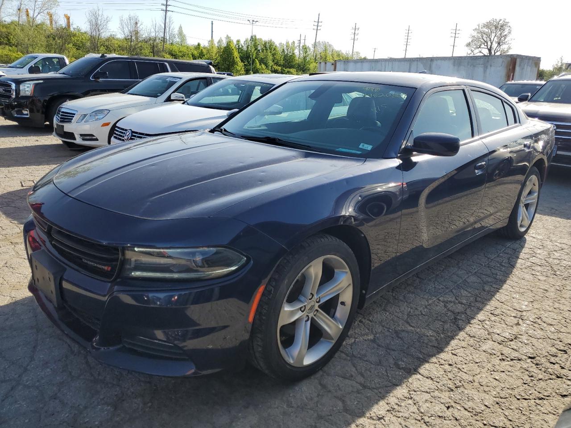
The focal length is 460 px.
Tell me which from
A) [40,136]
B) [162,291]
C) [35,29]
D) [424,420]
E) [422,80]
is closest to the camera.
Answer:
[162,291]

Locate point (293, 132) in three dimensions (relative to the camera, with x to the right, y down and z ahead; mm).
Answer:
(55, -575, 3246)

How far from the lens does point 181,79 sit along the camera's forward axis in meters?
9.32

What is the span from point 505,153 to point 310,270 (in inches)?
99.4

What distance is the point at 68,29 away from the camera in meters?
42.8

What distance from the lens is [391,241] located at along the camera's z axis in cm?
278

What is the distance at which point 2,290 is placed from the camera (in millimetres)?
3244

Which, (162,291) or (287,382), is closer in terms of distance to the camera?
(162,291)

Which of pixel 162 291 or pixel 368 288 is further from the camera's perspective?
pixel 368 288

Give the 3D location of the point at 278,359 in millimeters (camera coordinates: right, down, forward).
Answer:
(-33, 703, 2219)

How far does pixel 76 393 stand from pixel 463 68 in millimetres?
30209

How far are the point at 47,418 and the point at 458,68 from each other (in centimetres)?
3067

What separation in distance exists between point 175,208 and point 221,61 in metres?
49.8

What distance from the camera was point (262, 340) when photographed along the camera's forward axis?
2.11 metres

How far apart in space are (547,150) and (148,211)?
4.45 meters

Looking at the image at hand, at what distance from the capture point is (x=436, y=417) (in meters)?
2.28

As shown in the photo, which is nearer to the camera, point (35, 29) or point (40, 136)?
point (40, 136)

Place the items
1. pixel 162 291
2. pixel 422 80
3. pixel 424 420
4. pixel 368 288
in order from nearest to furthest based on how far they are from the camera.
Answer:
pixel 162 291
pixel 424 420
pixel 368 288
pixel 422 80

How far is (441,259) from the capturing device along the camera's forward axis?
3.81 m

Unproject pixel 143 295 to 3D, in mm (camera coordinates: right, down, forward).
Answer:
(-590, 340, 1907)

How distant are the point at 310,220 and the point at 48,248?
4.35 ft

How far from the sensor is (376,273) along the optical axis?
2.77 m

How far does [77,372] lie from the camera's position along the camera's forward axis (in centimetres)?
243
